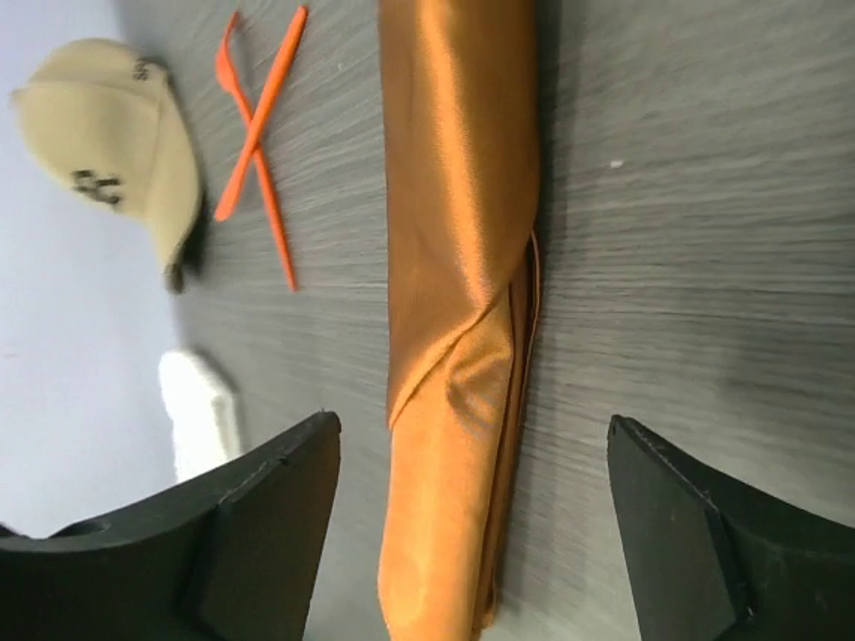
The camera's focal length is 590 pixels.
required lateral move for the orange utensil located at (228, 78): Left
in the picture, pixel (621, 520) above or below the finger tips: Below
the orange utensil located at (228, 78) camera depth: 0.363 metres
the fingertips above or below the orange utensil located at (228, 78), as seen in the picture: Below
